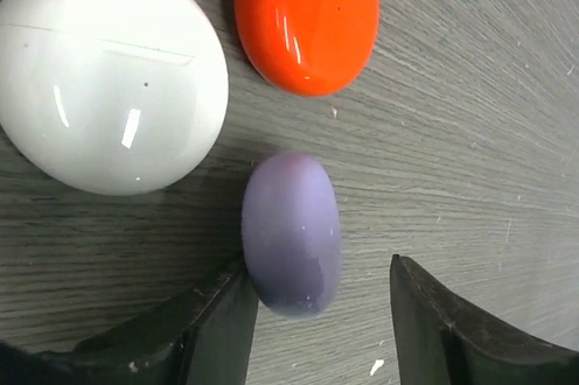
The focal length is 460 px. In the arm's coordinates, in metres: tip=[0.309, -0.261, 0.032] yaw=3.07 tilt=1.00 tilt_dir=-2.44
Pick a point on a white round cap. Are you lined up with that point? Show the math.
White round cap: at (106, 67)
Where the gripper would land, going straight down: (282, 248)
Gap right in the picture ~ -0.064 m
Gap up in the picture ~ 0.059 m
Picture right, in the arm's axes = (cos(yaw), sin(yaw)) = (cos(3.07), sin(3.07)) = (-0.997, 0.072)
Picture up, in the arm's axes = (-sin(yaw), cos(yaw)) = (-0.072, -0.997)
Move = gap right * picture right + gap up * picture up = -0.064 * (-0.997, 0.072) + 0.059 * (-0.072, -0.997) = (0.060, -0.063) m
Goal = tip + move = (0.309, -0.261) + (0.060, -0.063) = (0.369, -0.324) m
Length of the move = sqrt(0.060**2 + (-0.063)**2) = 0.087 m
Lined up (within 0.02 m)? 0.087 >= 0.02, so no
